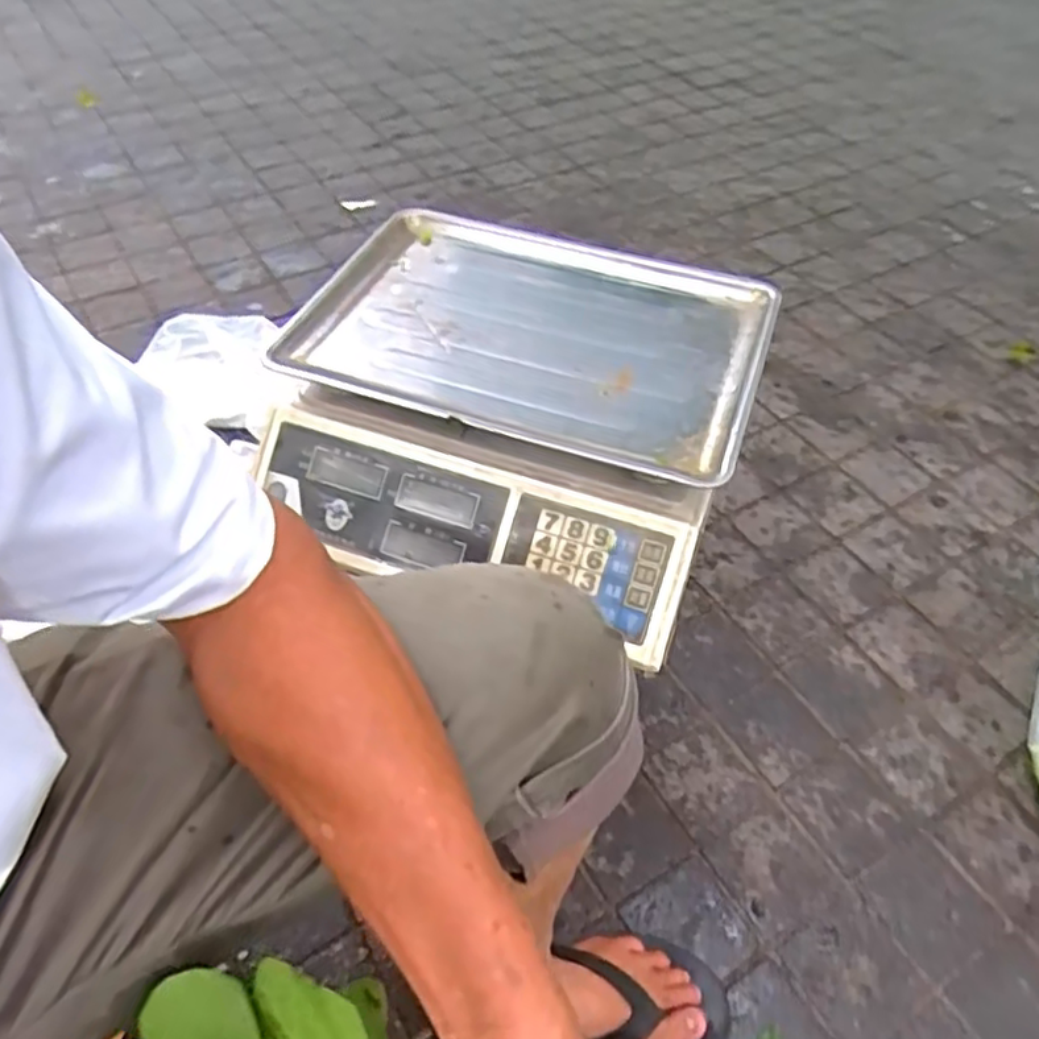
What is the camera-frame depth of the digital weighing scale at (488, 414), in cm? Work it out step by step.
Edge pixels: (280, 332), (725, 484)
Physical span across the line of sight ≈ 35.7 cm
Span in the image = √((725 − 280)² + (484 − 332)²) = 470 px
Focal length ≈ 800 px
Depth = focal length × physical span ÷ span in the image = 800 × 35.7 ÷ 470 = 60.8 cm
